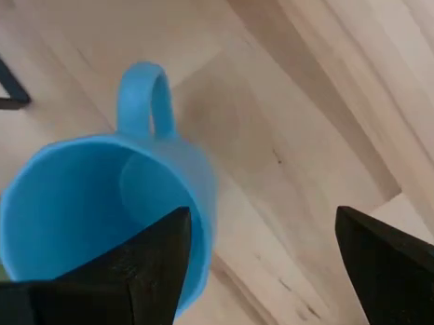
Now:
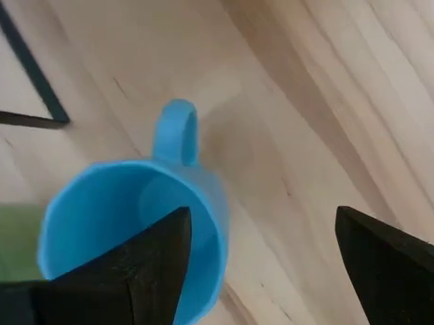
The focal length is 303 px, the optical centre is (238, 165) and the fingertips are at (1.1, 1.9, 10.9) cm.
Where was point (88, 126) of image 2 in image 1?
[53, 103]
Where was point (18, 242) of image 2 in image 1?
out of view
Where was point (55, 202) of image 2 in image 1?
[10, 190]
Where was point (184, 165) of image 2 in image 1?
[158, 138]
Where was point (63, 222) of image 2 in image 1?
[23, 211]
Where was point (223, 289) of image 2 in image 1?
[216, 264]
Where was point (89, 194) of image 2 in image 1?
[50, 178]
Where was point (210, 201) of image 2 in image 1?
[192, 182]
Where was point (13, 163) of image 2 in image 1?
out of view
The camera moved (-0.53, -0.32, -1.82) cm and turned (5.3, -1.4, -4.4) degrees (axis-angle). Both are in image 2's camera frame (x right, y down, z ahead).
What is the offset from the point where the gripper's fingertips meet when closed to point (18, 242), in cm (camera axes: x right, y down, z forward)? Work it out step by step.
In image 1: out of view, so can't triangulate
Estimated depth ~ 19.2 cm
Right of the camera ~ -14.1 cm
Down from the camera ~ 5.0 cm
Offset = (right, down, depth) - fingertips = (-14.1, 5.0, 19.2) - (1.1, 1.9, 10.9) = (-15.2, 3.1, 8.3) cm
Between the fingers? no
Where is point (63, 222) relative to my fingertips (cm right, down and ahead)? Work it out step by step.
In image 1: (23, 211)
Lens distortion: small
Without the rotation = (23, 211) rotated by (-5.3, 1.4, 4.4) degrees = (27, 223)
Parallax in x = 27 - 63 = -36 px
Pixels from centre = 27 - 238 = -211 px
Depth = (focal length * move right - pixels from centre * move ahead) / parallax = (303 * (-0.53) - (-211) * (-1.82)) / (-36) = (-160.59 - 384.02) / (-36) = -544.61 / (-36) = 15.1 cm
Right of the camera = (x - centre x) * depth / focal length = (63 - 238) * 15.1 / 303 = -8.7 cm
Down from the camera = (y - centre y) * depth / focal length = (222 - 165) * 15.1 / 303 = 2.8 cm
Offset = (right, down, depth) - fingertips = (-8.7, 2.8, 15.1) - (1.1, 1.9, 10.9) = (-9.8, 0.9, 4.2) cm
Between the fingers? no
